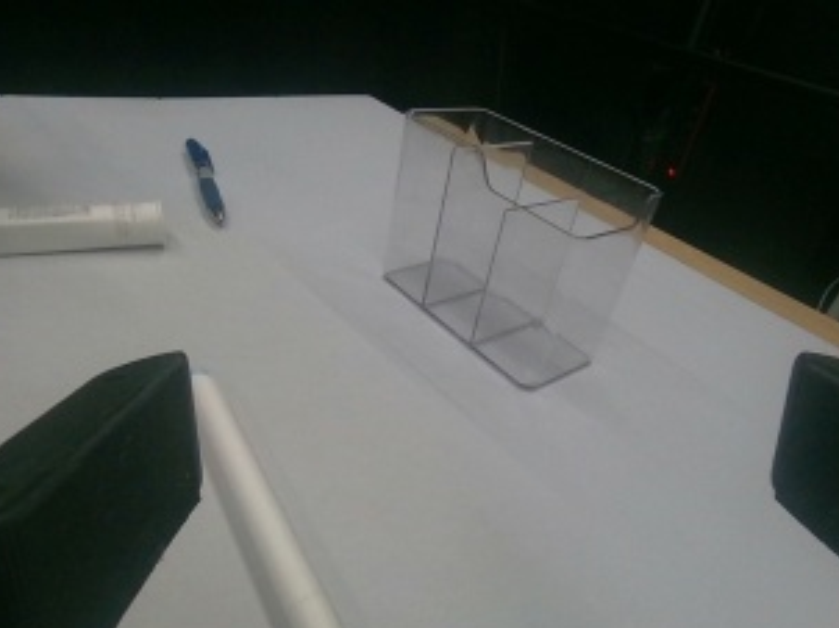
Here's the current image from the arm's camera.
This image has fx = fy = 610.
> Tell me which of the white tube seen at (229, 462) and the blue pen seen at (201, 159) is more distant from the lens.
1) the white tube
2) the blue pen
2
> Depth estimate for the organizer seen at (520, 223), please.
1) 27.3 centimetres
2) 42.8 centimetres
1
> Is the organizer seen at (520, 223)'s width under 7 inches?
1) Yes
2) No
1
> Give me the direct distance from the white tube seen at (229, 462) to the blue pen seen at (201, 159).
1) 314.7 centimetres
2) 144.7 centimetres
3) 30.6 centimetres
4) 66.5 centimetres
3
